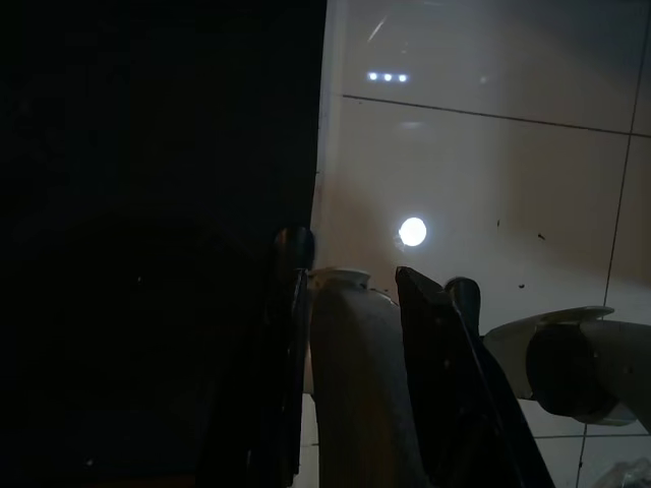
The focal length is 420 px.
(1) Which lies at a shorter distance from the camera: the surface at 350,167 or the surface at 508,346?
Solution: the surface at 508,346
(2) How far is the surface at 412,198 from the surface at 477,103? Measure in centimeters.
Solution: about 19.9 cm
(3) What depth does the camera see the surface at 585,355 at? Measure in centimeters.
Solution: about 34.4 cm
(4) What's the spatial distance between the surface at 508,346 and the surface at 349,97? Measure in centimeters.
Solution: about 43.8 cm
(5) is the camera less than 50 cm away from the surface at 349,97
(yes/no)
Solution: no
